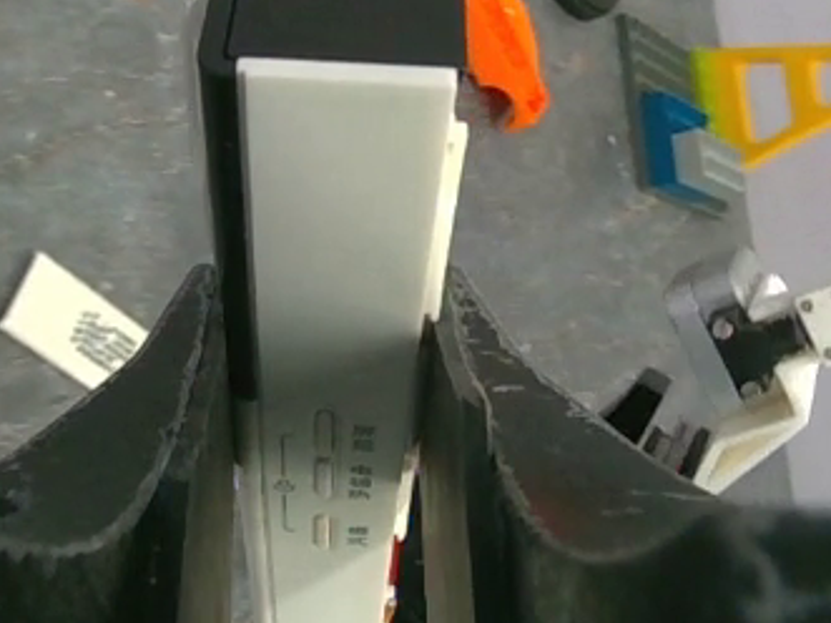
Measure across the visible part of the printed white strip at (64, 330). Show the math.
Physical span ≈ 2.8 cm
Edges: (44, 359), (94, 290)
Span in the image = √((94 − 44)² + (359 − 290)²) = 85 px
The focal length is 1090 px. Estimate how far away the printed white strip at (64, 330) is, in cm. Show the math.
Distance from the camera = focal length × physical span / span in the image = 1090 × 2.8 / 85 = 35.9 cm
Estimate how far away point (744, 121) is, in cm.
80.6
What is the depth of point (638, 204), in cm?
71.5
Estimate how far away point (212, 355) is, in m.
0.111
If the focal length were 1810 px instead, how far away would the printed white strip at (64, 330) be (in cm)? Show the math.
Distance from the camera = focal length × physical span / span in the image = 1810 × 2.8 / 85 = 59.6 cm
